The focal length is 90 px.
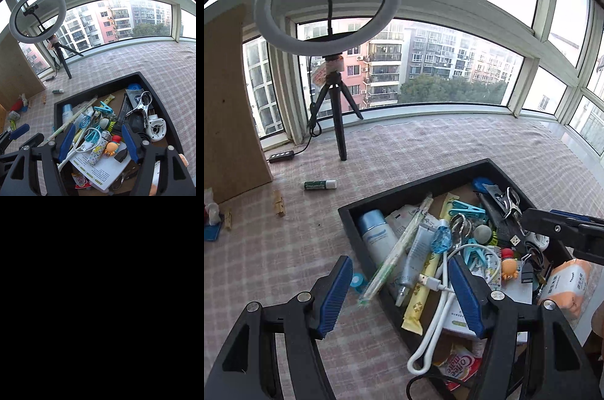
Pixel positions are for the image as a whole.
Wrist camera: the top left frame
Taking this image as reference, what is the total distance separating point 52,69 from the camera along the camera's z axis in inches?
20.43

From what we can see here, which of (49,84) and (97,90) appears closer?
(97,90)

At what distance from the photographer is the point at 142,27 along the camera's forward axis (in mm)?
402

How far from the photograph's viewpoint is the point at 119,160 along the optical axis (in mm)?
144

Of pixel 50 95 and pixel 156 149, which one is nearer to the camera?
pixel 156 149

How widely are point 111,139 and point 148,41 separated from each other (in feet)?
1.949

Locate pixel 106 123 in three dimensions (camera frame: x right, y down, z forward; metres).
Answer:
(0.019, 0.057, 0.203)

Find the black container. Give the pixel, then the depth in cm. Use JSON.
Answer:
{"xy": [156, 100], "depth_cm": 21.3}

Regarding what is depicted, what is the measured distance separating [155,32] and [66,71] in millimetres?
624

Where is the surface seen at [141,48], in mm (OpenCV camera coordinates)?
(245, -279, 425)

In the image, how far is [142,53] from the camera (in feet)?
1.312

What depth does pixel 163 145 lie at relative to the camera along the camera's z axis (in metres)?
0.182

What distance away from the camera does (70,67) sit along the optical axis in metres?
0.491

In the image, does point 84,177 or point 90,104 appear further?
point 90,104

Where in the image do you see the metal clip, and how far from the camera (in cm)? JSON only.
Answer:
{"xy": [140, 107], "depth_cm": 21.1}

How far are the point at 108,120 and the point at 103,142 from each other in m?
0.051

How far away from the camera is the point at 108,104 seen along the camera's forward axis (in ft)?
0.979

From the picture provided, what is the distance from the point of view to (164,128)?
0.170 metres

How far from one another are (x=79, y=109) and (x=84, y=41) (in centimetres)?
39.1
